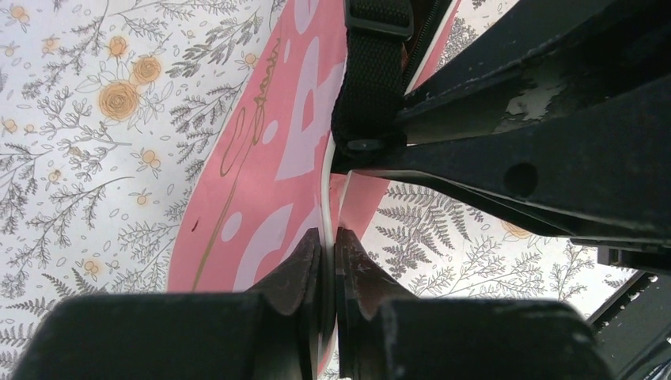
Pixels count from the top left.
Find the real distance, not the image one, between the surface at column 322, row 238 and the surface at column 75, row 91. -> ~35.4 centimeters
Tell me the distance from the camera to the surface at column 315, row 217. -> ~13.0 centimeters
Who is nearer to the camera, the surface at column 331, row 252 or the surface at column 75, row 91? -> the surface at column 331, row 252
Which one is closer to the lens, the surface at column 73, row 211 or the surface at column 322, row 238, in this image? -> the surface at column 322, row 238
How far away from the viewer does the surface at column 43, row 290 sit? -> ~31.8 centimeters
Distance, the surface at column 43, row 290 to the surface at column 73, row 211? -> ~7.8 centimeters
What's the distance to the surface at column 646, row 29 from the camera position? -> ~6.9 centimeters
